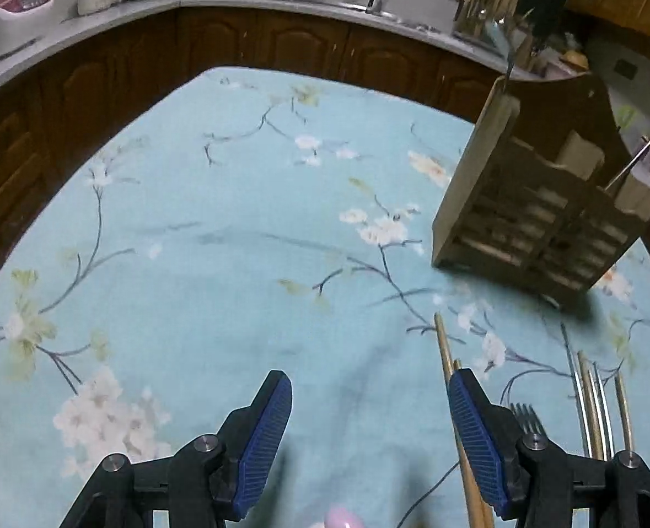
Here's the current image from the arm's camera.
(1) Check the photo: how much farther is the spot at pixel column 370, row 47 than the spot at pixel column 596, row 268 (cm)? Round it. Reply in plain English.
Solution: Looks like 90 centimetres.
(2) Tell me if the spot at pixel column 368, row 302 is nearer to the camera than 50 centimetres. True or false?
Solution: true
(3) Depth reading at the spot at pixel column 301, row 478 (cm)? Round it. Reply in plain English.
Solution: The depth is 15 centimetres.
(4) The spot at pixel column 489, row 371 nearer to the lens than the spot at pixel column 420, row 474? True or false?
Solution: false
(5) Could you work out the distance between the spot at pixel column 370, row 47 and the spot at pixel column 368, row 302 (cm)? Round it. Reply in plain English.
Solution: Looks like 125 centimetres.
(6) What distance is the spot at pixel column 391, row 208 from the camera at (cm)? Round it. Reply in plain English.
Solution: I'd say 31 centimetres.
